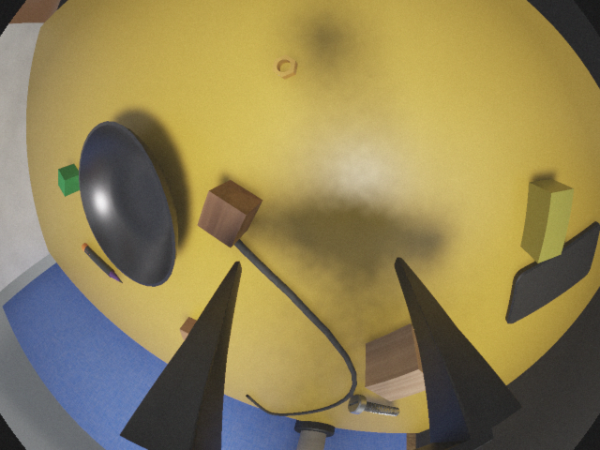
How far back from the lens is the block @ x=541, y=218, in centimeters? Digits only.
8.8
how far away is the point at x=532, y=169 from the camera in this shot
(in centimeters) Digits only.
9.3
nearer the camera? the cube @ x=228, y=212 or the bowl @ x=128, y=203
cube
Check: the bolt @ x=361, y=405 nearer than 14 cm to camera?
no
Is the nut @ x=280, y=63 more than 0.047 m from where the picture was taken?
yes
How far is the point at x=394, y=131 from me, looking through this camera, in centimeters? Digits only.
11.3
